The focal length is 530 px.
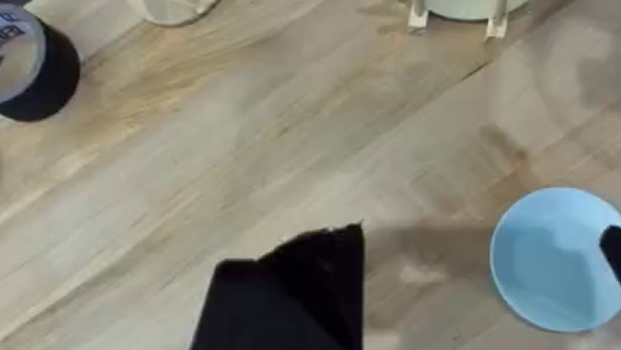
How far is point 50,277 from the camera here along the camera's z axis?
49.2 centimetres

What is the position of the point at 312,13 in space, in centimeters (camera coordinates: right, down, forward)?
(0.3, -14.8, 49.8)

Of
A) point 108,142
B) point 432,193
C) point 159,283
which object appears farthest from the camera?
point 108,142

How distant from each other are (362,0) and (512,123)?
0.18 m

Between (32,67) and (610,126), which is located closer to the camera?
(610,126)

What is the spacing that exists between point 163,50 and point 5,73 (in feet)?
0.51

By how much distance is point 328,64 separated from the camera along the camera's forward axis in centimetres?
48.4

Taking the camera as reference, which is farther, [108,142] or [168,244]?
[108,142]

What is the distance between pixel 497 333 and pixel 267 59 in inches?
12.27

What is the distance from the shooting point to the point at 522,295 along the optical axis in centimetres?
40.4

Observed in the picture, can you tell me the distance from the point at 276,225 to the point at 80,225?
17.9cm

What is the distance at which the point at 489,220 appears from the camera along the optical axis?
427mm

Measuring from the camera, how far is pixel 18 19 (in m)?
0.50

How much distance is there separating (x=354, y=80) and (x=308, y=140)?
68 mm

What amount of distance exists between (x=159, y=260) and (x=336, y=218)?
159 mm

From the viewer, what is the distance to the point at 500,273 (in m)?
0.41

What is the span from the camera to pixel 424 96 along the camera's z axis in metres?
0.46

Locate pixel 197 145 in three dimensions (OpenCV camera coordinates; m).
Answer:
(-0.100, -0.026, 0.492)

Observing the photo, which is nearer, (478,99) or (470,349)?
(470,349)

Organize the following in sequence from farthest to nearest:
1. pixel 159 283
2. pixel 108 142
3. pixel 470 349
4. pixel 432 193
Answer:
pixel 108 142 → pixel 159 283 → pixel 432 193 → pixel 470 349

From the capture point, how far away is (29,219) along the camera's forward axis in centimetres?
50.8

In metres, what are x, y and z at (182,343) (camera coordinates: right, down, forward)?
(-0.107, 0.143, 0.456)

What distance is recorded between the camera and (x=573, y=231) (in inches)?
16.05
